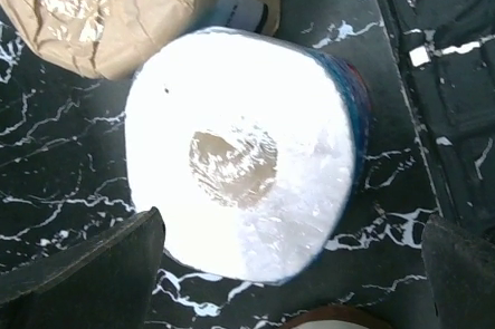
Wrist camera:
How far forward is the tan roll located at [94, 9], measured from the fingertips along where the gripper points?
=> Around 8.5 cm forward.
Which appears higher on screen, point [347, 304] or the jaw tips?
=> In the picture, the jaw tips appear higher than point [347, 304].
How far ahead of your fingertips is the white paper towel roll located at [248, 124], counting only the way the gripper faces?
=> 4.4 cm ahead.
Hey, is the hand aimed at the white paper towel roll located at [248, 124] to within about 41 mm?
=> Yes
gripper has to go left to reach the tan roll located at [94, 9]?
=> Yes
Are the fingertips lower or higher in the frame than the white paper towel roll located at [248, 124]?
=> In the frame, the fingertips appear lower than the white paper towel roll located at [248, 124].
